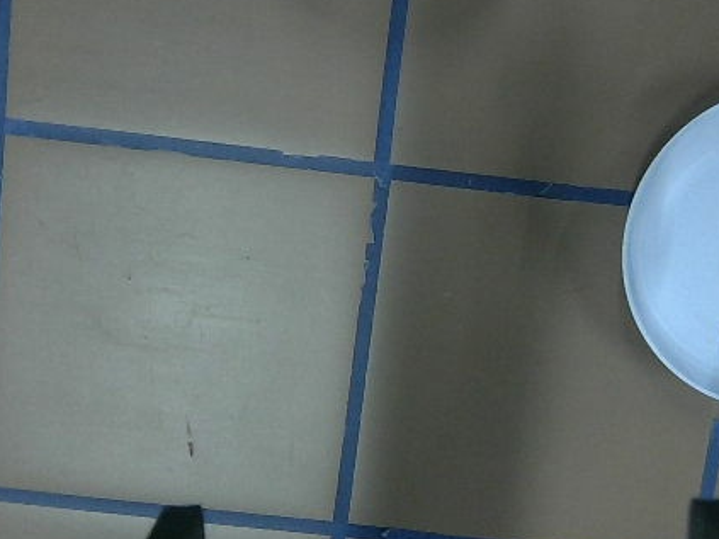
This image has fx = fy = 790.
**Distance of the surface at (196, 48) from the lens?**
about 0.482 metres

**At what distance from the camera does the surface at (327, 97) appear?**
about 0.486 metres

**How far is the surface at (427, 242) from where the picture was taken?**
about 0.501 metres

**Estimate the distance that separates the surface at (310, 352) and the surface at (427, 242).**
about 0.104 metres

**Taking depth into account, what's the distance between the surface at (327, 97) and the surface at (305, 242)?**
about 0.092 metres

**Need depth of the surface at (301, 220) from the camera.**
about 0.499 metres

